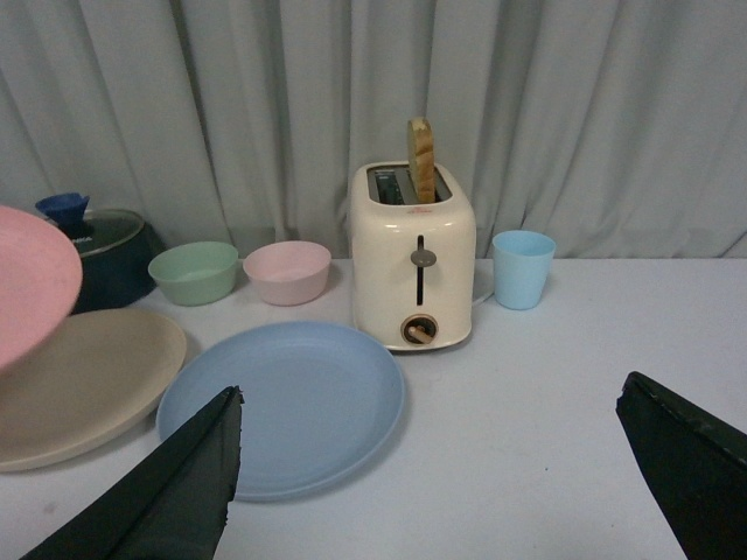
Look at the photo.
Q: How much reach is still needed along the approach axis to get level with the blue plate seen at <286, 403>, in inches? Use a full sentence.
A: The along-axis distance from the fingertips to the blue plate seen at <286, 403> works out to 10.2 in.
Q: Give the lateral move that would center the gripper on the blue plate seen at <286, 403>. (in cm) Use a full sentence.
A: The side-to-side move that centers the gripper on the blue plate seen at <286, 403> is 9.4 cm left.
